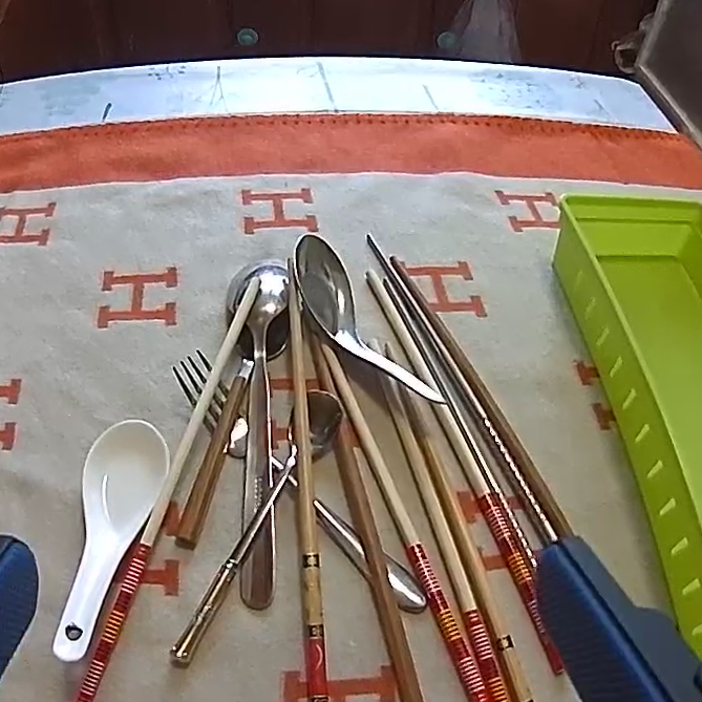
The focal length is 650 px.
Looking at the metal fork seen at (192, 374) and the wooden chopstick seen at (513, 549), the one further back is the metal fork.
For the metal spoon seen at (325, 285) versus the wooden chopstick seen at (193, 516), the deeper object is the metal spoon.
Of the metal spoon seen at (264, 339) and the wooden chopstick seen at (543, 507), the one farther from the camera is the metal spoon.
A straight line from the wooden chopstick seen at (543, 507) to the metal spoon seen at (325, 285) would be 16.4 cm long.
